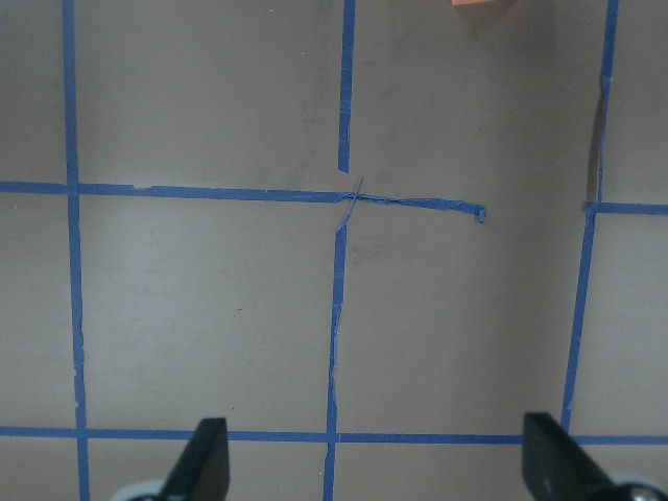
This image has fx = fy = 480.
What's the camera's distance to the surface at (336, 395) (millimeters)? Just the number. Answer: 485
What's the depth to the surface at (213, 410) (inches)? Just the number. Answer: 19.0
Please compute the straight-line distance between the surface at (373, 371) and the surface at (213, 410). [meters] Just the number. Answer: 0.164
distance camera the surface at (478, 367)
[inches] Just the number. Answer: 19.2
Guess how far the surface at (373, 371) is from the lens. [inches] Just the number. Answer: 19.0
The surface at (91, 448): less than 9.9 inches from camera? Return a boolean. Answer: False
